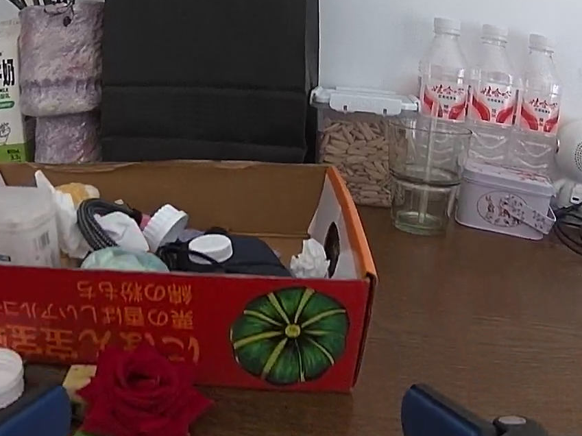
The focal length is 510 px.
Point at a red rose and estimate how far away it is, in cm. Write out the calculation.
Location: (140, 405)
Endpoints: (93, 375), (192, 426)
Apparent size = √((192 − 93)² + (426 − 375)²) = 111 px
True size ≈ 5.2 cm
Distance = focal length × true size / apparent size = 510 × 5.2 / 111 = 23.9 cm
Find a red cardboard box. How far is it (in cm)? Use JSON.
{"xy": [114, 320], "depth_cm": 25.9}
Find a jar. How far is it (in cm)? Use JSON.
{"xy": [356, 145], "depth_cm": 54.4}
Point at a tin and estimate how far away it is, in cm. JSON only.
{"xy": [503, 197], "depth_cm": 49.2}
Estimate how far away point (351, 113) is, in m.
0.530
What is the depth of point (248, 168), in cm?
44.9
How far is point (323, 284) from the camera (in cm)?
24.0
